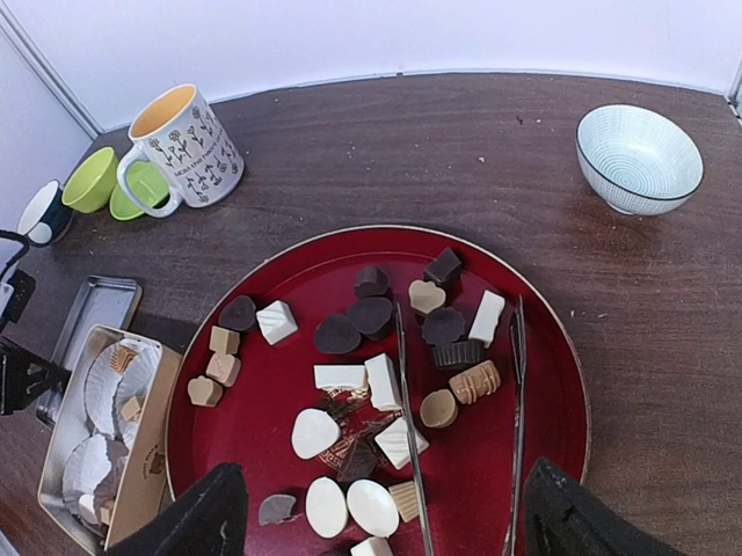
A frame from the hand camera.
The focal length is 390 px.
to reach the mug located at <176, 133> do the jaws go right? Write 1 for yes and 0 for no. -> 0
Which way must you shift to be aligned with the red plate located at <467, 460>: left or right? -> right
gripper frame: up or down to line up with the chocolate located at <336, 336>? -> down
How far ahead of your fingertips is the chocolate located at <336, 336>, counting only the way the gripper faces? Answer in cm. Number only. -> 17.2
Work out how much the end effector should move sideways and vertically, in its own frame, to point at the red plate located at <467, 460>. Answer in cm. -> 5.6 right, 11.4 down
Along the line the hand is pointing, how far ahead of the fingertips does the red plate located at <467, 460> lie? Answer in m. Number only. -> 0.100
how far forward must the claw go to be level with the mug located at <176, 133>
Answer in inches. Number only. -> 11.5
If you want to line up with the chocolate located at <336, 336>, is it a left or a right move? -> left
